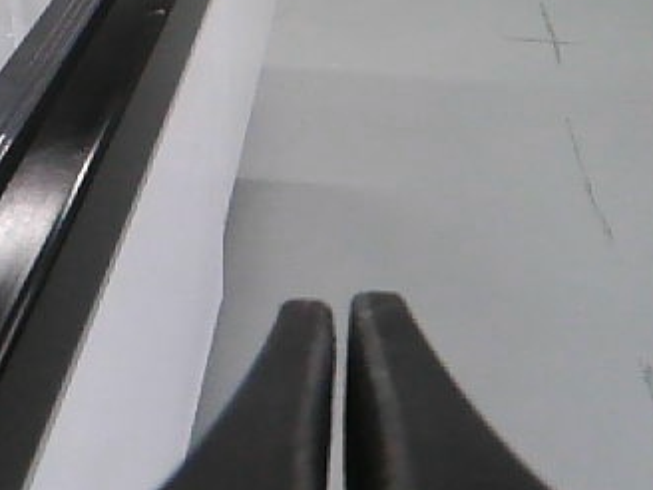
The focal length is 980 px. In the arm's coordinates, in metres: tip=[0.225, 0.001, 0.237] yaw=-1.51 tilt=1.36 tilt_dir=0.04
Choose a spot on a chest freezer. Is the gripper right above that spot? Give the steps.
Chest freezer: pixel (26, 180)
Spot straight below the gripper: below the image
Error right in the image ≈ -0.119 m
Error up in the image ≈ 0.270 m
Image right, in the arm's axes = (cos(yaw), sin(yaw)) = (cos(-1.51), sin(-1.51)) = (0.061, -0.998)
Image up, in the arm's axes = (-sin(yaw), cos(yaw)) = (0.998, 0.061)
Move = error right × image right + error up × image up = -0.119 × (0.061, -0.998) + 0.270 × (0.998, 0.061) = (0.262, 0.135) m
Goal = tip + move = (0.225, 0.001) + (0.262, 0.135) = (0.487, 0.136) m
Distance to move = √(0.262² + 0.135²) = 0.295 m
Lined up (within 0.02 m)? 0.295 ≥ 0.02, so no
